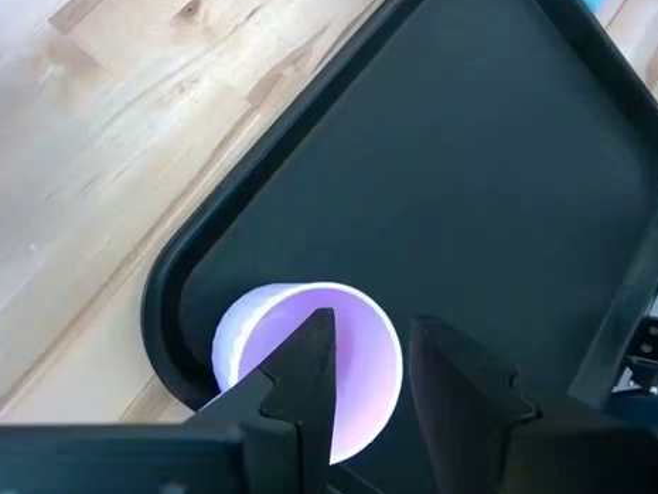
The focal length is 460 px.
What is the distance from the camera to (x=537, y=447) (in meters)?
0.052

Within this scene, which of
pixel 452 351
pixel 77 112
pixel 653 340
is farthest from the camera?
pixel 653 340

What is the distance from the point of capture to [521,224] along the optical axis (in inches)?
15.71

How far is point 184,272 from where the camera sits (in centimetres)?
28.8

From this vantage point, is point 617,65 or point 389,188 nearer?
point 389,188

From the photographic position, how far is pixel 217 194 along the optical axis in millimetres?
289

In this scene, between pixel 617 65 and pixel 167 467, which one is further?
pixel 617 65

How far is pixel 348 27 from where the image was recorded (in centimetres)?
34.9

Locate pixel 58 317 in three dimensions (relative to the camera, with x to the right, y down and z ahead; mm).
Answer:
(-158, 41, 267)

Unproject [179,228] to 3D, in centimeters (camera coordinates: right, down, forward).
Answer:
(-9.1, -1.1, 28.0)

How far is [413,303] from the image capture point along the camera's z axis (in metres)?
0.354

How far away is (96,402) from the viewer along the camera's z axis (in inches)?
10.70

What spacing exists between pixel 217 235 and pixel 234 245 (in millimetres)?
13

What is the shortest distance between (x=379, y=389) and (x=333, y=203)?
145 millimetres

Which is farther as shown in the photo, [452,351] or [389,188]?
[389,188]

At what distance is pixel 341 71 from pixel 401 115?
0.061 metres

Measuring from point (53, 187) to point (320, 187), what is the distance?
169mm

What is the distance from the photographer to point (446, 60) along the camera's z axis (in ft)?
1.242

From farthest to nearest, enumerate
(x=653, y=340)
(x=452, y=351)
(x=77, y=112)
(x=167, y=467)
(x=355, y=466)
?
(x=653, y=340) > (x=355, y=466) > (x=77, y=112) > (x=452, y=351) > (x=167, y=467)

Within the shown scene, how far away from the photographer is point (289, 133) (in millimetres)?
312

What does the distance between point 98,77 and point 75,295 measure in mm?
134

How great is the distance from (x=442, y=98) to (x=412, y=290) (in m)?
0.160

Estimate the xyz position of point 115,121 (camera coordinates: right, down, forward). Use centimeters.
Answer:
(-13.3, -7.9, 28.6)
